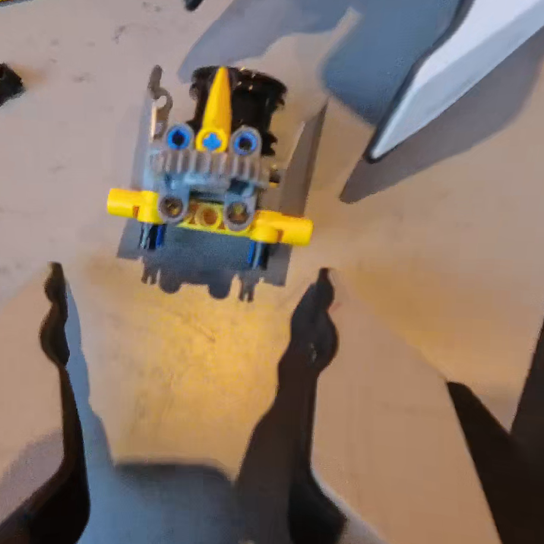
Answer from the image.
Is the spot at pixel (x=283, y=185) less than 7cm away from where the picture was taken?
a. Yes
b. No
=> b
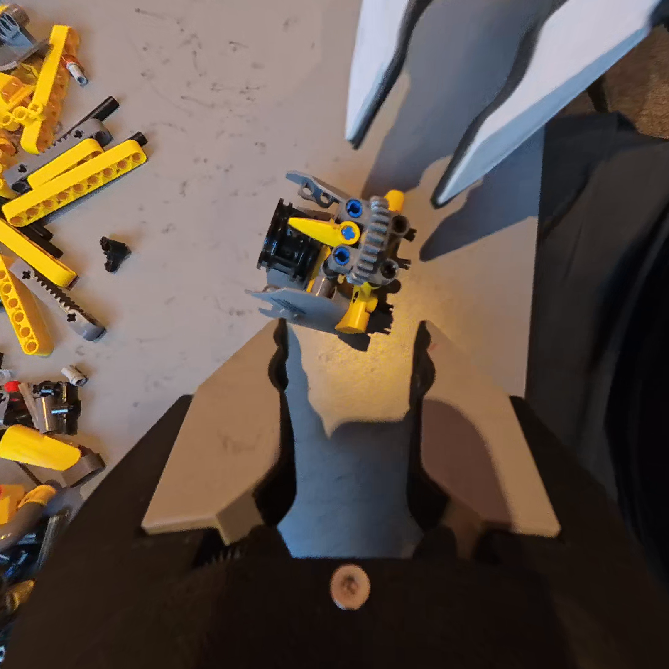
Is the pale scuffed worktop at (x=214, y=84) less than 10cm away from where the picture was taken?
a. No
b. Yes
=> a
